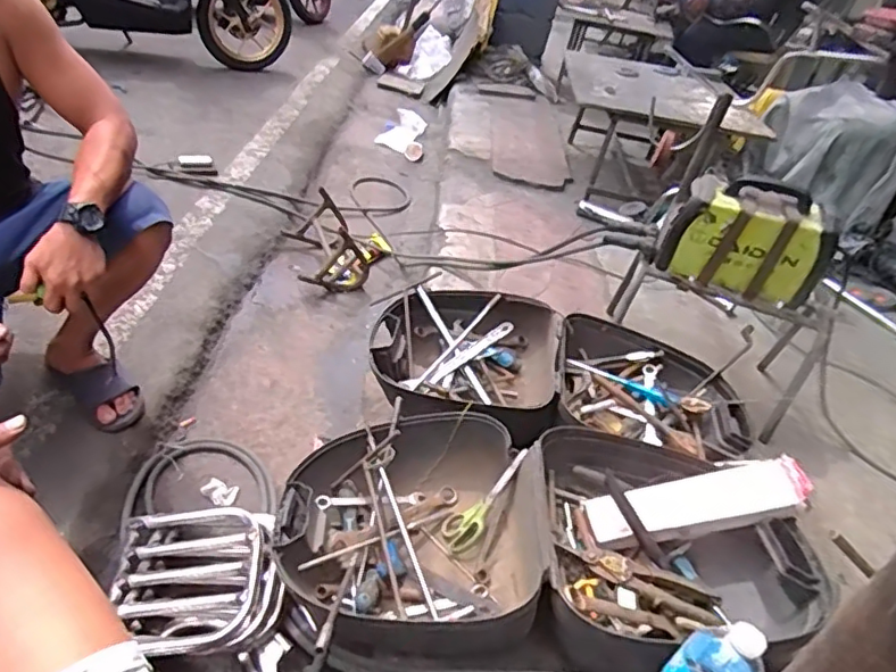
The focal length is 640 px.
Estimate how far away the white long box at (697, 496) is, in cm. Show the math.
Opposite edges: (591, 531), (808, 477)
Real size: about 36.8 cm
Size in the image = sqrt((808 - 591)^2 + (531 - 477)^2) = 224 px
Depth = focal length * real size / size in the image = 640 * 36.8 / 224 = 105.1 cm
